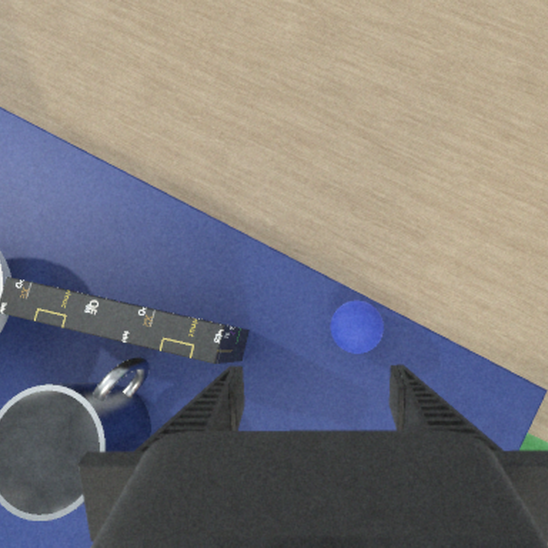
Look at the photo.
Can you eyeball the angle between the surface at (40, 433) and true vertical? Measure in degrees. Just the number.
5
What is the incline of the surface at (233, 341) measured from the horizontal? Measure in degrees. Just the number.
90
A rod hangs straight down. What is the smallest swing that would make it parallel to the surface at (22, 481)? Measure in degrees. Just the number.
2
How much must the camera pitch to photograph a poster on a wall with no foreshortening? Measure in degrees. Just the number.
76
